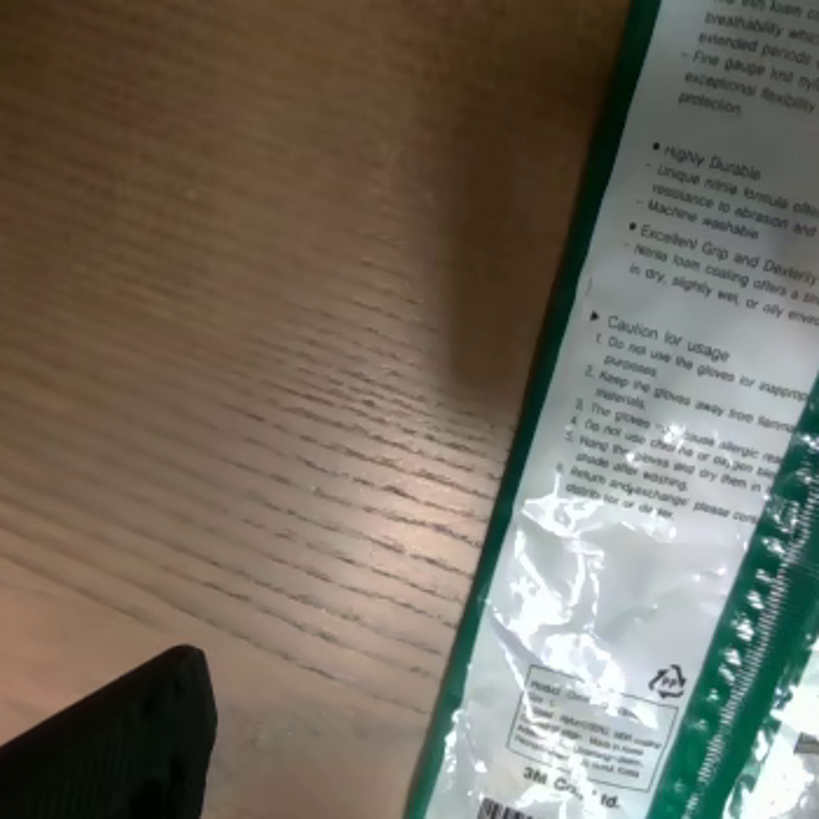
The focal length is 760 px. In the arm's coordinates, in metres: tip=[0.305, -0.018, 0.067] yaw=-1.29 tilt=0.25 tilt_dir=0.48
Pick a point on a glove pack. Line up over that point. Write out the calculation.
Glove pack: pixel (817, 471)
Going straight down, the gripper lands at: (532, 516)
Gap right in the image ≈ 0.057 m
Gap up in the image ≈ 0.013 m
Image right, in the arm's axes = (cos(yaw), sin(yaw)) = (cos(-1.29), sin(-1.29)) = (0.277, -0.961)
Image up, in the arm's axes = (-sin(yaw), cos(yaw)) = (0.961, 0.277)
Move = gap right * image right + gap up * image up = 0.057 * (0.277, -0.961) + 0.013 * (0.961, 0.277) = (0.028, -0.051) m
Goal = tip + move = (0.305, -0.018) + (0.028, -0.051) = (0.333, -0.069) m
Length of the move = sqrt(0.028^2 + (-0.051)^2) = 0.058 m
Already lined up (within 0.02 m)? 0.058 >= 0.02, so no
